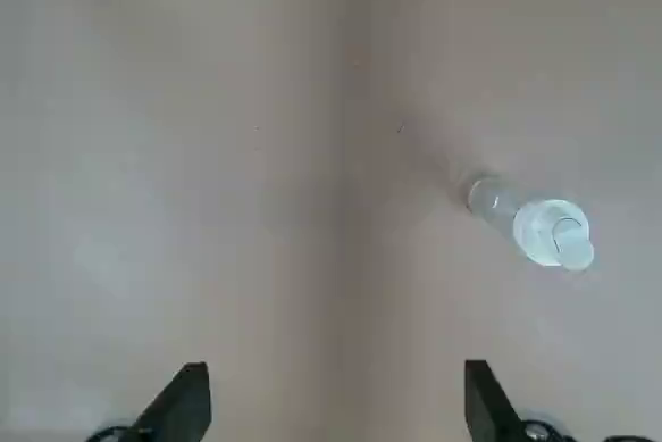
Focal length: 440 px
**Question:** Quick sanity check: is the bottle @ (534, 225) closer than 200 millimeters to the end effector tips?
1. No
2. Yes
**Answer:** 1. No

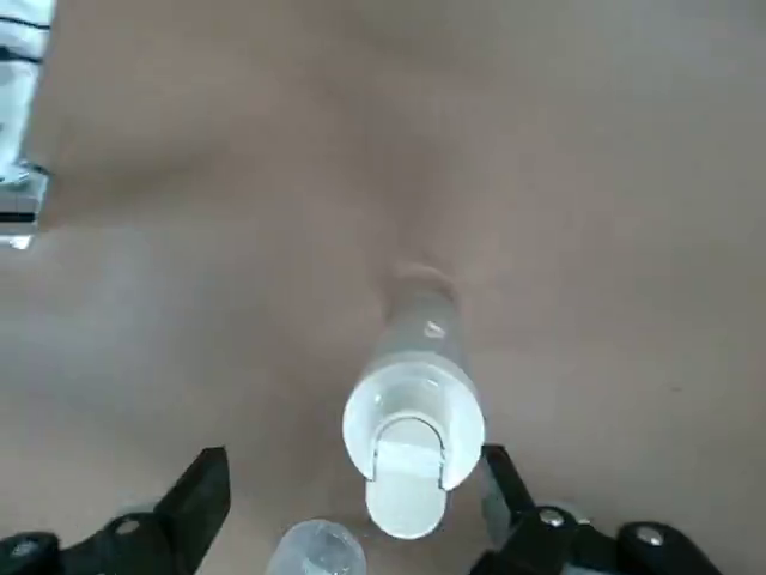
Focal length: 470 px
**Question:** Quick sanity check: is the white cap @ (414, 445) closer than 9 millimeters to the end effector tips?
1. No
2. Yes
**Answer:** 1. No

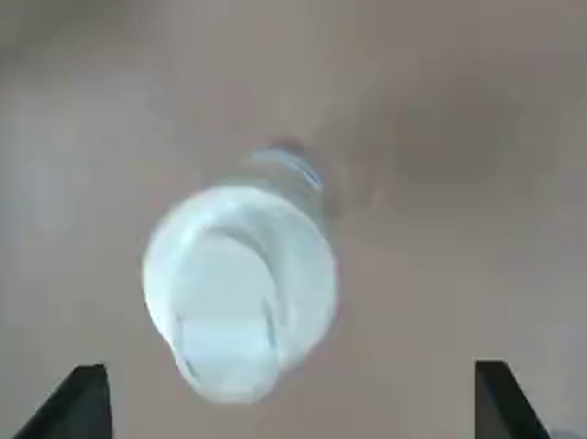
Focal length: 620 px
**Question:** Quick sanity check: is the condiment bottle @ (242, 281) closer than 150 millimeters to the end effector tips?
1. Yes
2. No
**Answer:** 1. Yes

